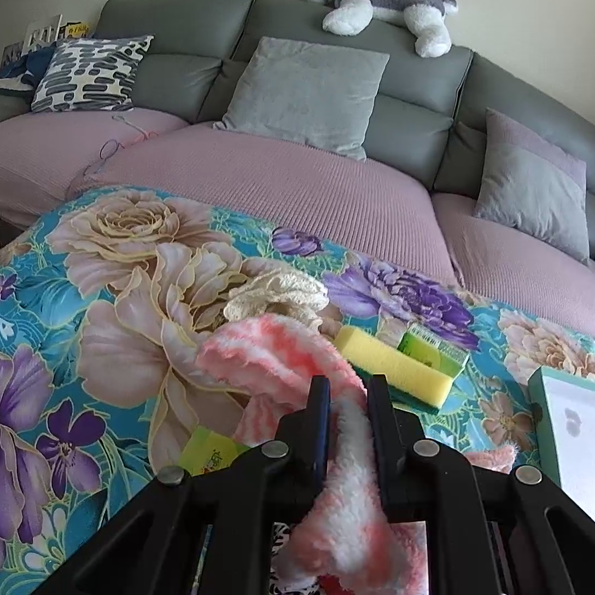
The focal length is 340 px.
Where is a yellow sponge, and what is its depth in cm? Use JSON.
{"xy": [368, 353], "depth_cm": 23.4}
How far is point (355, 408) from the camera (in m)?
0.112
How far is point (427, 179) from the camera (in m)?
0.976
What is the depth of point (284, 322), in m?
0.151
